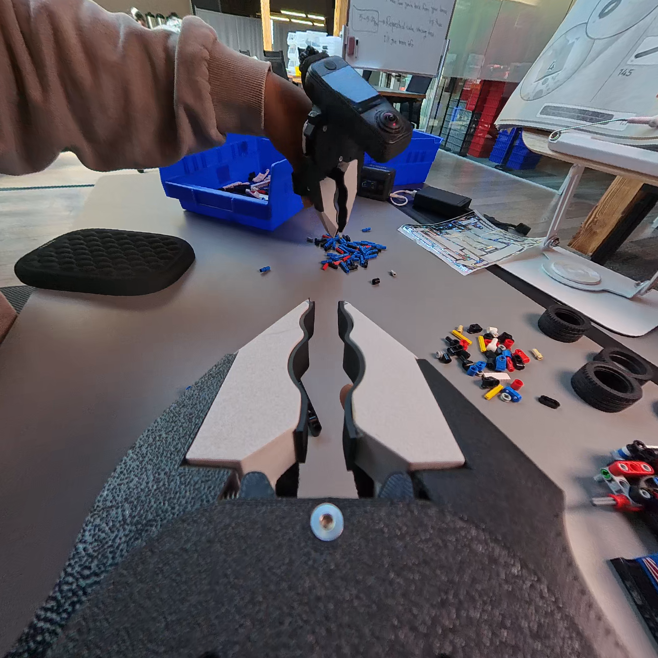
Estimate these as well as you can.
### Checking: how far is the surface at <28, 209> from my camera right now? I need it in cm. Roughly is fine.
The camera is 195 cm from the surface at <28, 209>.

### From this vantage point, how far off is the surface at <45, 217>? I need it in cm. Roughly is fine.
I'd say 188 cm.

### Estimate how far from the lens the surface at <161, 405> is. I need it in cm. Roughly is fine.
Estimated at 22 cm.

